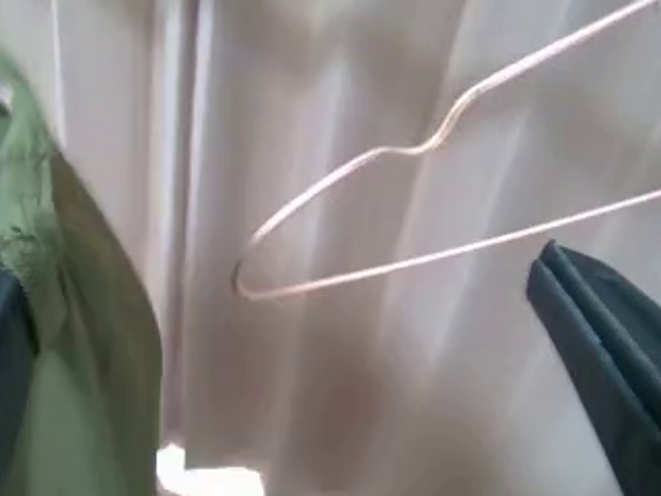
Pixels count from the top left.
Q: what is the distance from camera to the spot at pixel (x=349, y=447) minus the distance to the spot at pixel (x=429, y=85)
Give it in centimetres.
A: 31.5
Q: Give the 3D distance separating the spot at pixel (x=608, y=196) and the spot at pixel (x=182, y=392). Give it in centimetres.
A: 66.9
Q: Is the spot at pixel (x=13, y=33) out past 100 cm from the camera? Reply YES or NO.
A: NO
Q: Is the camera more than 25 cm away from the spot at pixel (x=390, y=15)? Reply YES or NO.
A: YES
